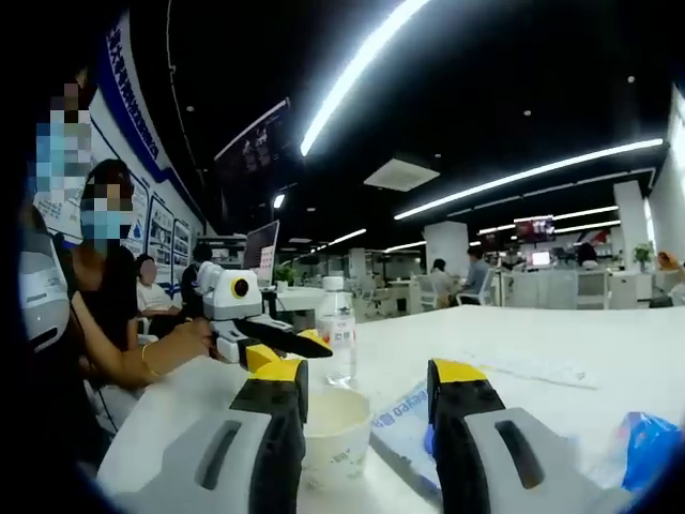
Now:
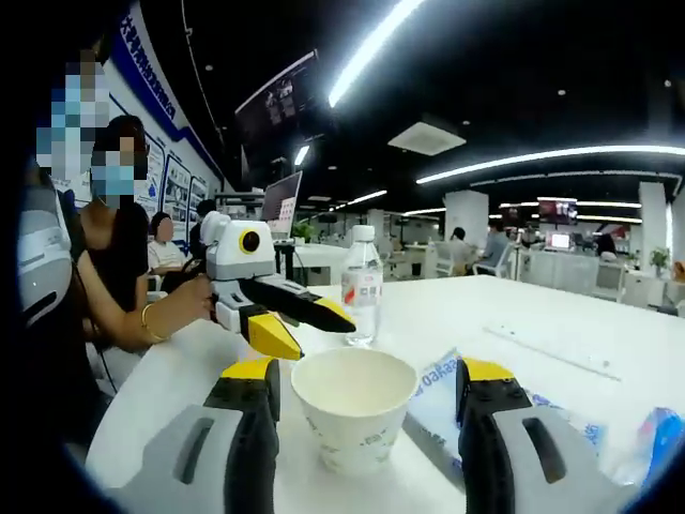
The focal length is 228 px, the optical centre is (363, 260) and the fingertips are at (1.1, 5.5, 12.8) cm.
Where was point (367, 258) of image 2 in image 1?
[339, 306]
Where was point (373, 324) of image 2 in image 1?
[349, 366]
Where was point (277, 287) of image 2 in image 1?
[266, 325]
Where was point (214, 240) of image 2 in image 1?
[210, 286]
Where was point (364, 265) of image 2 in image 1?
[336, 312]
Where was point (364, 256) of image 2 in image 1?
[336, 304]
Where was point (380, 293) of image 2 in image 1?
[354, 337]
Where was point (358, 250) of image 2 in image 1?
[330, 298]
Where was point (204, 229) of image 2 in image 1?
[201, 277]
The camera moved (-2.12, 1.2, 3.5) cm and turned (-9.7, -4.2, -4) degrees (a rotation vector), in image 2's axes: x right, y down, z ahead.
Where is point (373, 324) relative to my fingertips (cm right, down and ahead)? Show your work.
Same point in image 1: (349, 366)
Lens distortion: too large to triangulate
Depth by eye ≈ 33.2 cm
Right of the camera ≈ 1.4 cm
Down from the camera ≈ 9.6 cm
Offset = (right, down, depth) - fingertips = (1.4, 9.6, 33.2) - (1.1, 5.5, 12.8) = (0.3, 4.1, 20.4) cm
Would the fingertips close on that exact spot? no
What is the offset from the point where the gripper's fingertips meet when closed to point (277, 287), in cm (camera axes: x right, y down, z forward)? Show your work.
Same point in image 1: (266, 325)
Lens distortion: small
Without the rotation = (266, 325) rotated by (9.7, 4.2, 4) degrees = (285, 278)
Parallax in y = 278 - 287 = -9 px, too small to triangulate
Depth by eye ≈ 23.4 cm
Right of the camera ≈ -9.4 cm
Down from the camera ≈ 2.9 cm
Offset = (right, down, depth) - fingertips = (-9.4, 2.9, 23.4) - (1.1, 5.5, 12.8) = (-10.5, -2.6, 10.6) cm
Would the fingertips close on that exact spot? no
